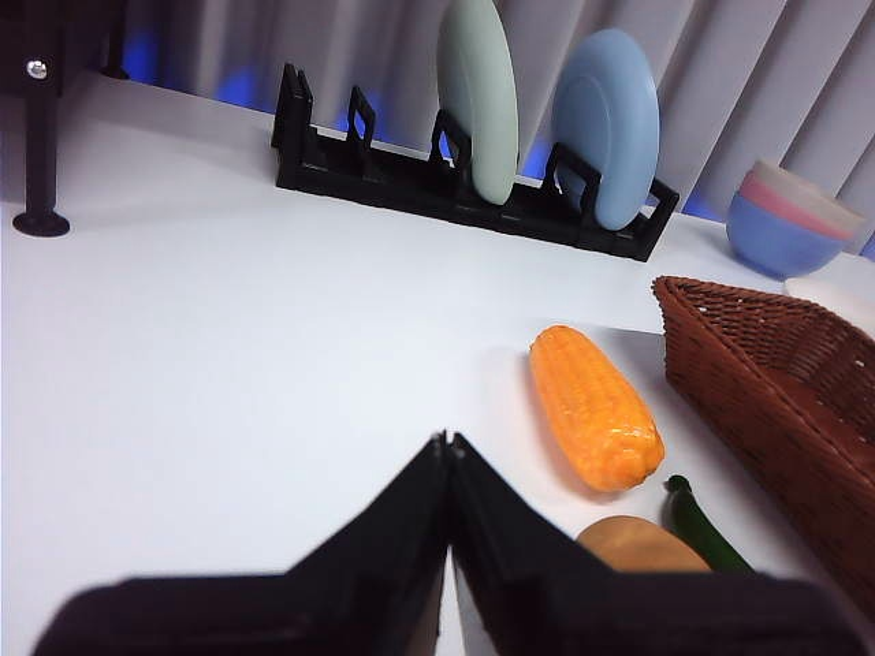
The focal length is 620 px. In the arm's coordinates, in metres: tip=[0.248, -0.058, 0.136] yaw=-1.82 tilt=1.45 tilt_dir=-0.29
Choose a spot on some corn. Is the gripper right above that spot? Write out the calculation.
Corn: pixel (603, 427)
Spot straight below the gripper: below the image
Error right in the image ≈ 0.100 m
Error up in the image ≈ 0.137 m
Image right, in the arm's axes = (cos(yaw), sin(yaw)) = (cos(-1.82), sin(-1.82)) = (-0.247, -0.969)
Image up, in the arm's axes = (-sin(yaw), cos(yaw)) = (0.969, -0.247)
Move = error right × image right + error up × image up = 0.100 × (-0.247, -0.969) + 0.137 × (0.969, -0.247) = (0.108, -0.131) m
New position = tip + move = (0.248, -0.058) + (0.108, -0.131) = (0.356, -0.189) m
Distance to move = √(0.108² + (-0.131)²) = 0.170 m
Lined up (within 0.02 m)? 0.170 ≥ 0.02, so no
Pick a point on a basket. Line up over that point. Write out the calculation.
Basket: pixel (800, 420)
Spot straight below the gripper: below the image
Error right in the image ≈ 0.206 m
Error up in the image ≈ 0.159 m
Image right, in the arm's axes = (cos(yaw), sin(yaw)) = (cos(-1.82), sin(-1.82)) = (-0.247, -0.969)
Image up, in the arm's axes = (-sin(yaw), cos(yaw)) = (0.969, -0.247)
Move = error right × image right + error up × image up = 0.206 × (-0.247, -0.969) + 0.159 × (0.969, -0.247) = (0.103, -0.239) m
New position = tip + move = (0.248, -0.058) + (0.103, -0.239) = (0.351, -0.297) m
Distance to move = √(0.103² + (-0.239)²) = 0.260 m
Lined up before the move (within 0.02 m)? 0.260 ≥ 0.02, so no
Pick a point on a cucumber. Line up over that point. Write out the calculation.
Cucumber: pixel (685, 518)
Spot straight below the gripper: below the image
Error right in the image ≈ 0.155 m
Error up in the image ≈ 0.124 m
Image right, in the arm's axes = (cos(yaw), sin(yaw)) = (cos(-1.82), sin(-1.82)) = (-0.247, -0.969)
Image up, in the arm's axes = (-sin(yaw), cos(yaw)) = (0.969, -0.247)
Move = error right × image right + error up × image up = 0.155 × (-0.247, -0.969) + 0.124 × (0.969, -0.247) = (0.082, -0.181) m
New position = tip + move = (0.248, -0.058) + (0.082, -0.181) = (0.330, -0.239) m
Distance to move = √(0.082² + (-0.181)²) = 0.199 m
Lined up before the move (within 0.02 m)? 0.199 ≥ 0.02, so no
